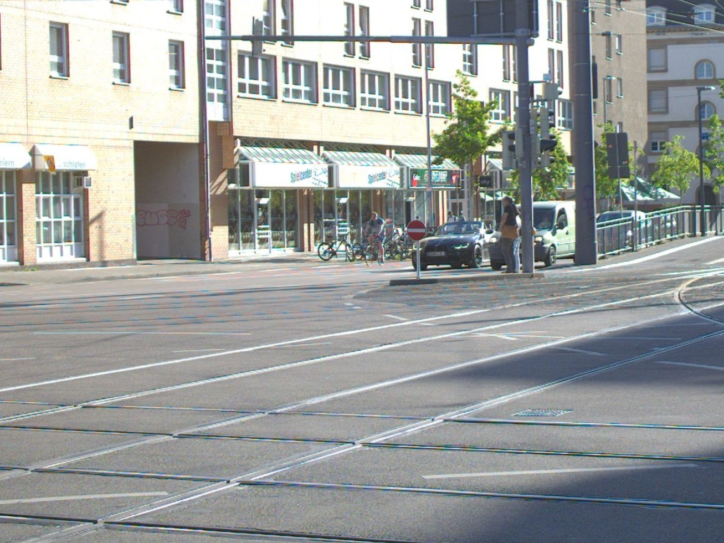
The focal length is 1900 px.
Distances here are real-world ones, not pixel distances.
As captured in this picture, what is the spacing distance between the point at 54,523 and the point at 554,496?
8.13 ft

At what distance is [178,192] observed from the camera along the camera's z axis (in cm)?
7123

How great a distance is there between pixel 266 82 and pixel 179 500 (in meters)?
65.1

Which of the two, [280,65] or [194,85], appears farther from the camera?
[280,65]

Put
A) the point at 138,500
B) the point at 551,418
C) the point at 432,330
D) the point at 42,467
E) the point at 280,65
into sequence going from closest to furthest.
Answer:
the point at 138,500 → the point at 42,467 → the point at 551,418 → the point at 432,330 → the point at 280,65

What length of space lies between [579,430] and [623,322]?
401 inches

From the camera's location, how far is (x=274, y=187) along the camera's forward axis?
7629cm

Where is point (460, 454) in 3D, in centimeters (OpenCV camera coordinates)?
(57, 105, 1099)

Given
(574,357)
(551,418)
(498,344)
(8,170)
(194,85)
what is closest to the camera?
(551,418)

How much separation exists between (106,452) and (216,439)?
29.6 inches

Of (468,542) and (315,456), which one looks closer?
(468,542)

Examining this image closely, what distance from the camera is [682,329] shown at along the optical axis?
20826mm

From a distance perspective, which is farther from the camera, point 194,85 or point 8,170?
point 194,85

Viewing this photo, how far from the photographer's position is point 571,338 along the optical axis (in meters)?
19.6

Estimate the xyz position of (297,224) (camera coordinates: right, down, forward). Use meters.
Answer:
(-2.67, -1.93, 78.71)

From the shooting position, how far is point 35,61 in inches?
2339

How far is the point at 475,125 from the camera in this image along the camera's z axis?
259 ft

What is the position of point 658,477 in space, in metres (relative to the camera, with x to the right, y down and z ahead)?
(1.55, 1.08, 9.94)

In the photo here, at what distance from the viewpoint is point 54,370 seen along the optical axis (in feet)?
53.8

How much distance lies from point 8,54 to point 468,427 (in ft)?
157

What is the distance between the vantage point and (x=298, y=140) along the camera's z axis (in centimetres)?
7567

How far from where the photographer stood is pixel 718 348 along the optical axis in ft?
59.9

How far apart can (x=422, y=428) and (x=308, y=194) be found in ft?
221
